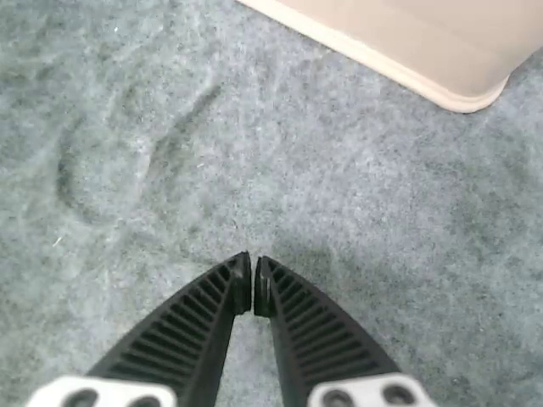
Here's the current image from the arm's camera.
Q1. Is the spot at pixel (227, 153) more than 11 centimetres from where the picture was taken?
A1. yep

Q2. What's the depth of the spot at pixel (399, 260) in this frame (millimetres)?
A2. 151 millimetres

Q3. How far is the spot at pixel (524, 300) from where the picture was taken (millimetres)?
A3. 146 millimetres

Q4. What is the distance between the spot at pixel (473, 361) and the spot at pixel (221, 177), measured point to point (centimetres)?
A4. 11.8 centimetres

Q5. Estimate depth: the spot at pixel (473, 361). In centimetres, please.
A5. 14.1 centimetres

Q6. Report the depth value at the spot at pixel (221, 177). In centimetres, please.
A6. 15.9 centimetres

